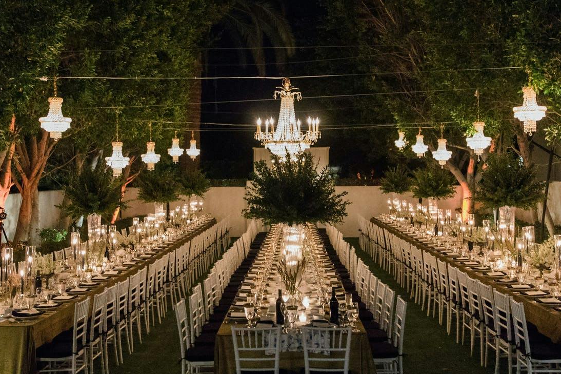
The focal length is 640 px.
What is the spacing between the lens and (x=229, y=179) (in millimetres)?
24899

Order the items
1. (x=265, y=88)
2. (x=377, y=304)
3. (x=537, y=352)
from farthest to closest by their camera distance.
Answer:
1. (x=265, y=88)
2. (x=377, y=304)
3. (x=537, y=352)

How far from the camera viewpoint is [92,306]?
748 centimetres

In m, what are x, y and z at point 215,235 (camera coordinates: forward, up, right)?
(17.79, -1.35, -1.79)

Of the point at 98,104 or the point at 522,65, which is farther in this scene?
the point at 98,104

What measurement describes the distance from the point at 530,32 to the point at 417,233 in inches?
257

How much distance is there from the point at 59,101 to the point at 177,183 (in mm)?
9398

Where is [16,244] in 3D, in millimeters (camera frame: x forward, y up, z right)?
(13747, -1235, -5615)

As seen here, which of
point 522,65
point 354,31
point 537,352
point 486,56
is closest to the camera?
point 537,352

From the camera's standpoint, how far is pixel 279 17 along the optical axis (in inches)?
874

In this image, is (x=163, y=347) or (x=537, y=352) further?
(x=163, y=347)

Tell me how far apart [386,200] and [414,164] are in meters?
5.17

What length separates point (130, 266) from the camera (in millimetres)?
10327

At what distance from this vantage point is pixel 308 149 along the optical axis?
21.8 m

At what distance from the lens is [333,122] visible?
88.7 feet

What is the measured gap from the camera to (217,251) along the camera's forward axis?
721 inches

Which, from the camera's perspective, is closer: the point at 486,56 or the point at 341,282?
the point at 341,282

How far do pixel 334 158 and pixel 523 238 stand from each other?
20659 mm

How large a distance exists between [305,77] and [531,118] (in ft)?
35.9

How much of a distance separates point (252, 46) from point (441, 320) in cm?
1512

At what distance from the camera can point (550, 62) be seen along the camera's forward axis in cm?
937

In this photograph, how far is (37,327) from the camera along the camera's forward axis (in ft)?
20.8

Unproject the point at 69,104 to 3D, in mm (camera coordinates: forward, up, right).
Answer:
(12414, 1573, -4017)
